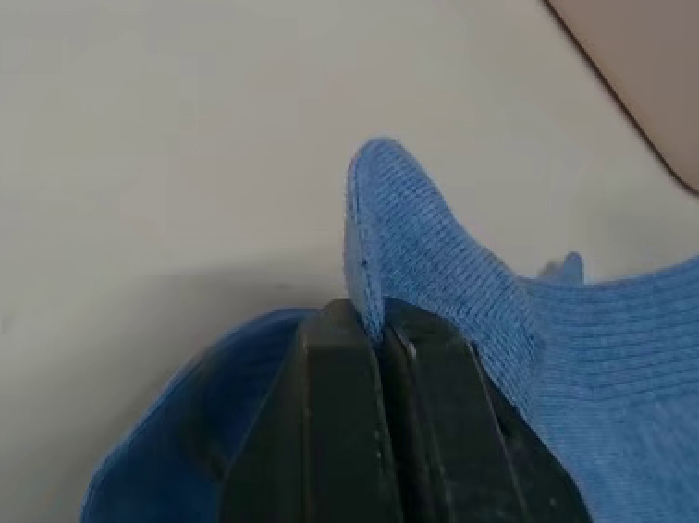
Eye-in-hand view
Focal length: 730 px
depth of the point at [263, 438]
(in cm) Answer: 6.9 centimetres.
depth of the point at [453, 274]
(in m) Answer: 0.118 metres.
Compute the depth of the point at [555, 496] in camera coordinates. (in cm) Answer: 6.4 centimetres.
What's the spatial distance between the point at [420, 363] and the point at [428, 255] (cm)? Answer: 4.2 centimetres.
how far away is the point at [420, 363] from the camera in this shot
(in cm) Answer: 7.4 centimetres.
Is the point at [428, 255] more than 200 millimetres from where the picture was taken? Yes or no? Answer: No.
